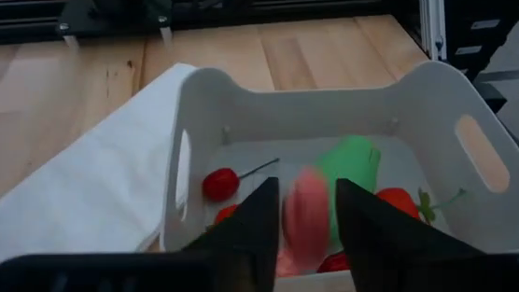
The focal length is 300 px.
1. Is the stem at (259, 168) further left than the gripper is?
Options: Yes | No
Yes
2. The stem at (259, 168) — how far ahead of the fingertips along the approach axis?
Options: 5 inches | 3 inches | 8 inches | 13 inches
5 inches
3. What is the depth gap between the gripper fingertips and the tub at (502, 215), along the approach direction only?
Options: 1 inch | 7 inches | 4 inches | 2 inches
2 inches
4. Would you say the tub at (502, 215) is left or right of the gripper?
Options: right | left
right
5. Teleop check: in the wrist view, should I jog up or down to line up with the tub at (502, 215), and how far?
Options: down 2 inches | up 2 inches
down 2 inches
